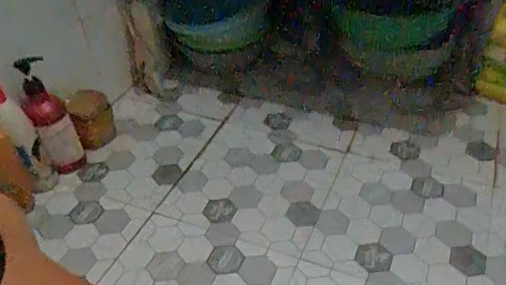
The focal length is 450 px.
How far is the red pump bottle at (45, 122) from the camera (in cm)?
90.3
